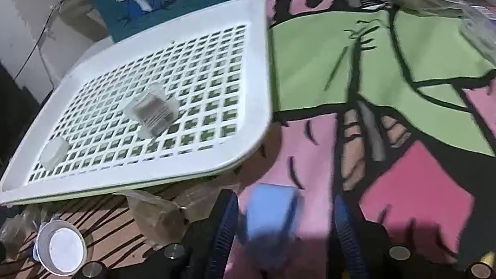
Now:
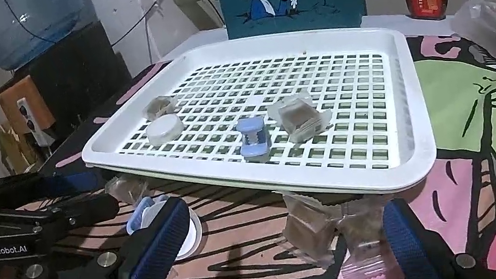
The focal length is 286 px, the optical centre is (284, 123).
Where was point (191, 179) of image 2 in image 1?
[68, 196]
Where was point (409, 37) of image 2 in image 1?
[278, 0]
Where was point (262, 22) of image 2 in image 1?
[142, 20]
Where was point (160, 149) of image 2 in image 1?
[53, 173]
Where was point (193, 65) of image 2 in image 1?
[79, 81]
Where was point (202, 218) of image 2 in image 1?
[88, 231]
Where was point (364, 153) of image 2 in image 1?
[213, 133]
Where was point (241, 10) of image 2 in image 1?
[120, 14]
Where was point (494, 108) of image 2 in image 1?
[365, 51]
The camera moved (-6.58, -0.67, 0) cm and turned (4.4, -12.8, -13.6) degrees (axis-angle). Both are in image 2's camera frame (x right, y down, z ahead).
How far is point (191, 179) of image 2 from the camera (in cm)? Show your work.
Same point in image 1: (68, 196)
Lens distortion: too large to triangulate
Estimated depth ≈ 18.4 cm
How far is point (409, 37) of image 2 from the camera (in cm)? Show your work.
Same point in image 1: (278, 0)
Lens distortion: too large to triangulate
Estimated depth ≈ 36.7 cm
